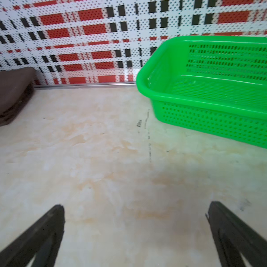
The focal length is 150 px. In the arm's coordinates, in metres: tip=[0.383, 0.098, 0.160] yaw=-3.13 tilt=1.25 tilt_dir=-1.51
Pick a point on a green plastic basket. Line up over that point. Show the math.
Green plastic basket: pixel (244, 124)
Where the gripper would land: (149, 256)
Gap right in the picture ≈ 0.169 m
Gap up in the picture ≈ 0.152 m
Picture right, in the arm's axes = (cos(yaw), sin(yaw)) = (cos(-3.13), sin(-3.13)) = (-1.000, -0.012)
Picture up, in the arm's axes = (-sin(yaw), cos(yaw)) = (0.012, -1.000)
Move = gap right × picture right + gap up × picture up = 0.169 × (-1.000, -0.012) + 0.152 × (0.012, -1.000) = (-0.167, -0.154) m
Goal = tip + move = (0.383, 0.098) + (-0.167, -0.154) = (0.216, -0.056) m
Length of the move = √((-0.167)² + (-0.154)²) = 0.227 m
Lined up before moving (within 0.02 m)? 0.227 ≥ 0.02, so no
